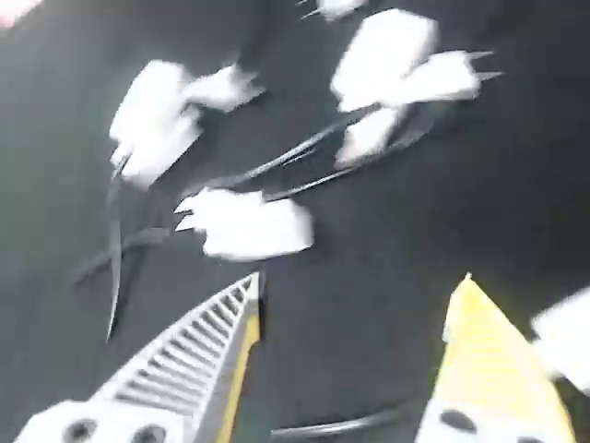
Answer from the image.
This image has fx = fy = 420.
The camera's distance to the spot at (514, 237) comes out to 21.0 cm.
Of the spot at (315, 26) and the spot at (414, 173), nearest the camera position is the spot at (414, 173).
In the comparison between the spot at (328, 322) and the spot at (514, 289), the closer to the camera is the spot at (514, 289).
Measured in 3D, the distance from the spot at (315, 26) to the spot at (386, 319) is 21.9 cm.
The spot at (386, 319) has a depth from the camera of 22.8 cm.
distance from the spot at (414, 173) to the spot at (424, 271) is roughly 5.8 cm
